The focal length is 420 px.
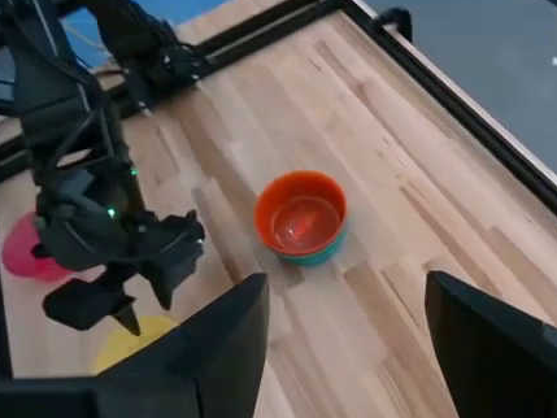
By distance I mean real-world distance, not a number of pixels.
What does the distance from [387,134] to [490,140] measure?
150 millimetres

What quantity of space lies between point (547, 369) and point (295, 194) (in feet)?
1.80

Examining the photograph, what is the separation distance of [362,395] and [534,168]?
376 millimetres

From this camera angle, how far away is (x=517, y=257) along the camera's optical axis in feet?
1.66

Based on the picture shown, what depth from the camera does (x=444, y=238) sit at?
54.2 centimetres

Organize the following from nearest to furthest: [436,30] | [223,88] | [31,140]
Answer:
[31,140] < [223,88] < [436,30]

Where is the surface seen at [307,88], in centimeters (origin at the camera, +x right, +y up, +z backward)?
(5.2, 21.1, -74.2)

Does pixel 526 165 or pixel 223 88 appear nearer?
pixel 526 165

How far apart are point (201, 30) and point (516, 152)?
652 millimetres

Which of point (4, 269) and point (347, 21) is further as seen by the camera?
point (347, 21)

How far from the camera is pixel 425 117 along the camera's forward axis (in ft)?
2.13

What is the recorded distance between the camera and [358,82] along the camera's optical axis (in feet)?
2.37

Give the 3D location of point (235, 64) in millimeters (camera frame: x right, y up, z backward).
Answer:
(-80, 277, -820)

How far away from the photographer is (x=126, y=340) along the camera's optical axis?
1.877ft

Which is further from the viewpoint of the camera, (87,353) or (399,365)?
(87,353)

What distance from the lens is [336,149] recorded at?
2.162 feet

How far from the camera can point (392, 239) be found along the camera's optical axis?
55.9 centimetres

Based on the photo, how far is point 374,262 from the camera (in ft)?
1.80

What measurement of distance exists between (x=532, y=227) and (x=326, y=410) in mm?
347

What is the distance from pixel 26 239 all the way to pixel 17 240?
0.040ft

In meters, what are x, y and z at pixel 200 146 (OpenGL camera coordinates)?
(-0.130, 0.107, -0.732)

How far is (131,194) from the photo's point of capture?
1.308 ft

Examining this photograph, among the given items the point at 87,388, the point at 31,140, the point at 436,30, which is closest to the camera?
the point at 87,388
